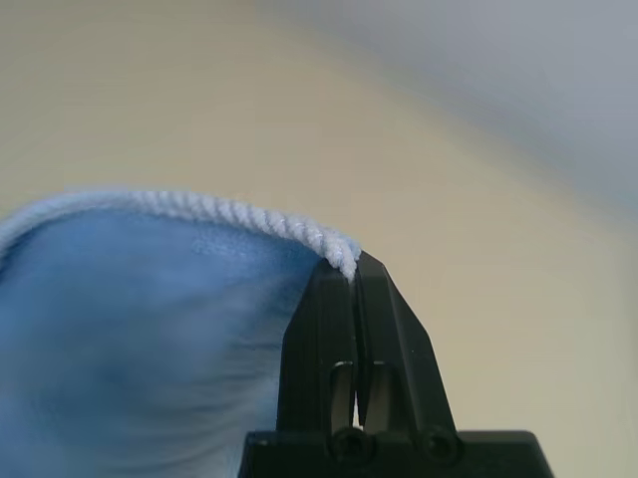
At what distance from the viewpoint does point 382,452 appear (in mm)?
61

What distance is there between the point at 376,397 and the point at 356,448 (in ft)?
0.071

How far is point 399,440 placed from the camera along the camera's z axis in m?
0.063

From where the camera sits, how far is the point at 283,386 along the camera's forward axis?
0.077 m

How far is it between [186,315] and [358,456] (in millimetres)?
87

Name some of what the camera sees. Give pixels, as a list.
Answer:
- edging (239, 216)

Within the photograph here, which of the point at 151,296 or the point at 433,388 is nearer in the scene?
the point at 433,388

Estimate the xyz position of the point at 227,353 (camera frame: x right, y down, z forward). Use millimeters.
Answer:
(-29, 39, 133)

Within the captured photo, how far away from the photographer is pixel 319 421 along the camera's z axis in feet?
0.231

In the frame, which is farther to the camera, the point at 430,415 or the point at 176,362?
the point at 176,362

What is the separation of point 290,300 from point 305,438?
0.066m

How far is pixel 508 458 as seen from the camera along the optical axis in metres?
0.062

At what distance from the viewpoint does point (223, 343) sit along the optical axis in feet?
0.436

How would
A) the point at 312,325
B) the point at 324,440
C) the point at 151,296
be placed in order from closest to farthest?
1. the point at 324,440
2. the point at 312,325
3. the point at 151,296

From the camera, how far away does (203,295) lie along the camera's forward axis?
131 mm

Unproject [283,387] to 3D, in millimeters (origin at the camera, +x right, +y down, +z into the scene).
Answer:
(-6, 29, 77)

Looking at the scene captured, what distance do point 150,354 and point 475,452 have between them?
110 mm

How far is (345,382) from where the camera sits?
82 mm
